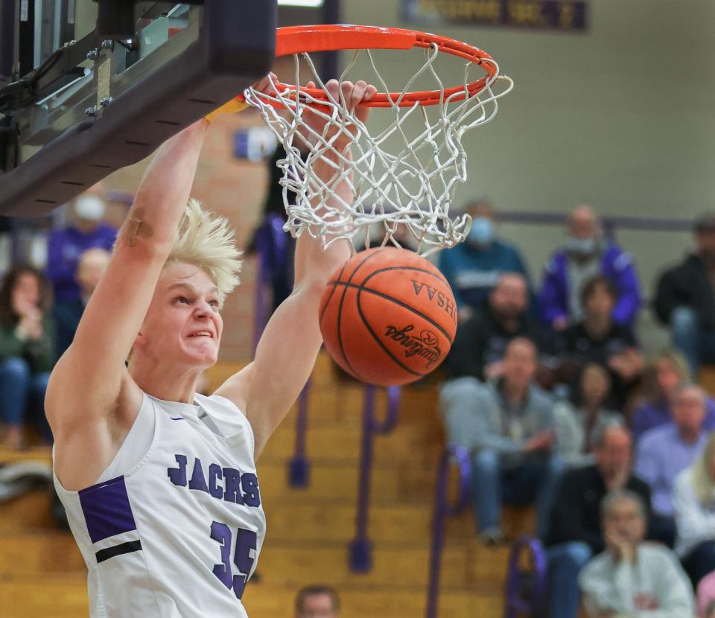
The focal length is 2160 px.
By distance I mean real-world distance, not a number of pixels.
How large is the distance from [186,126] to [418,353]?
1608 millimetres

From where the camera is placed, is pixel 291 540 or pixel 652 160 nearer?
pixel 291 540

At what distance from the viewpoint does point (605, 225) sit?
55.8 feet

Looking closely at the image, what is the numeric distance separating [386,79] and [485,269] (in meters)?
2.14

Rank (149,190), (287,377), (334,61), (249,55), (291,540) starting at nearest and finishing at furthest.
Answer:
(249,55), (149,190), (287,377), (291,540), (334,61)

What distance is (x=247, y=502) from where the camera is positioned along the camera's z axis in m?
4.94

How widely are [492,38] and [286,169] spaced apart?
13061mm

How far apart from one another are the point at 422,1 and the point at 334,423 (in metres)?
5.48

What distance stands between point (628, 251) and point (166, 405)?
13.7 m

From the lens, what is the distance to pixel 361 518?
11809mm

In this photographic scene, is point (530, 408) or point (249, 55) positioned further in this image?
point (530, 408)

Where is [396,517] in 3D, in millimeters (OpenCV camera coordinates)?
(225, 1200, 12472)

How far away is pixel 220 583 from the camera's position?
15.5ft

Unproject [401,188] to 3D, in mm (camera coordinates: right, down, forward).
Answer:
(118, -322, 5752)

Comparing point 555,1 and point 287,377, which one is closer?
point 287,377

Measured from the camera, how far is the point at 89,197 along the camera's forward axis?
1373cm

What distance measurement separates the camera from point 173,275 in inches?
199

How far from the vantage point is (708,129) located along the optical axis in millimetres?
18752

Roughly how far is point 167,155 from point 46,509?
291 inches

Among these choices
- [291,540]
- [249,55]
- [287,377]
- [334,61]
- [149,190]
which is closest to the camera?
[249,55]

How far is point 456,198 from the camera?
18.1 metres

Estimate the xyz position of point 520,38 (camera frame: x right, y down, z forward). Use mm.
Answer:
(1377, -2291, 18314)

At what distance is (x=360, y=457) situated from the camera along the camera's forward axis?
40.1 feet
